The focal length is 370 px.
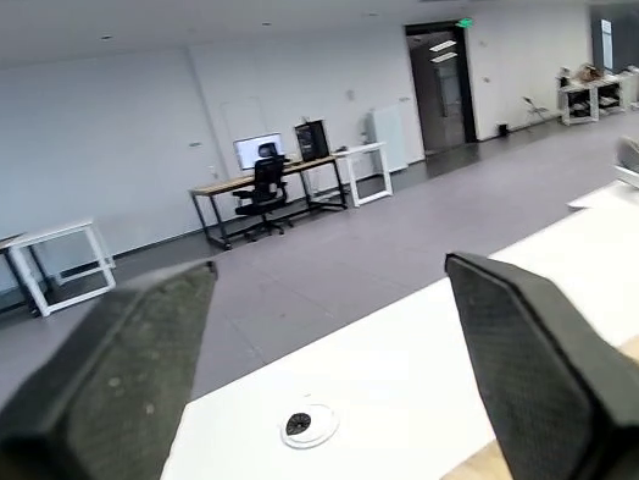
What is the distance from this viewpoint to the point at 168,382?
0.070 meters

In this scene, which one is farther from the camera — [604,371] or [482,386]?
[482,386]

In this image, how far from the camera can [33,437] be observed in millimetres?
43

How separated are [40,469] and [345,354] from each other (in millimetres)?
424

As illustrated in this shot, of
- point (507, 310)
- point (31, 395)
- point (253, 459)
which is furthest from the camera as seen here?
point (253, 459)

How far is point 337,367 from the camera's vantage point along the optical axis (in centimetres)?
43.0

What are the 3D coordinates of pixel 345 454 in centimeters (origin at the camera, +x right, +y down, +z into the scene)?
(2.3, 18.6, 31.5)

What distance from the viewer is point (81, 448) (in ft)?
0.158

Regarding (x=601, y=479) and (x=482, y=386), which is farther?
(x=482, y=386)

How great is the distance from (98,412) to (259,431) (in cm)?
34.9

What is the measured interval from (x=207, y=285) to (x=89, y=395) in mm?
43

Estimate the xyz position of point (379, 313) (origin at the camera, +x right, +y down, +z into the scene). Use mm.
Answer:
(85, 103, 519)

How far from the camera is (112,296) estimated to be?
65mm

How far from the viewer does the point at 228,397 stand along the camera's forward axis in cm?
40.9

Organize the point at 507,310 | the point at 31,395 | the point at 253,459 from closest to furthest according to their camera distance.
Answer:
the point at 31,395 → the point at 507,310 → the point at 253,459

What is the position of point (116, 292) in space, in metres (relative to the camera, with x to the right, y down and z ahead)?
(-0.037, 0.010, 0.066)

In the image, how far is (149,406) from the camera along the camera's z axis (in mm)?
64

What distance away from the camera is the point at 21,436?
4.3 cm

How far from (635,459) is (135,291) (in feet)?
0.259

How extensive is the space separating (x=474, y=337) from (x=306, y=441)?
30.5 cm

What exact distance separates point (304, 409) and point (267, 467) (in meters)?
0.069

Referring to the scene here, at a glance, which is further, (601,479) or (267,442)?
(267,442)

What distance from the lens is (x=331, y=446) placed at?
32.7 centimetres
